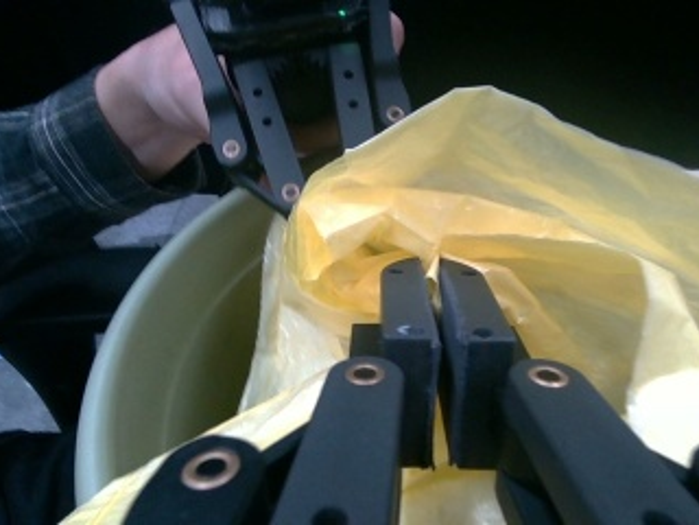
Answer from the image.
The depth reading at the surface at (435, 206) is five inches.
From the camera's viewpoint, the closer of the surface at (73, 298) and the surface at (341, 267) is the surface at (341, 267).
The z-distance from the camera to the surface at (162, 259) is seven inches.
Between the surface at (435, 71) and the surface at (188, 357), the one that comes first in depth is the surface at (188, 357).
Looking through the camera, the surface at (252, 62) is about six inches away.
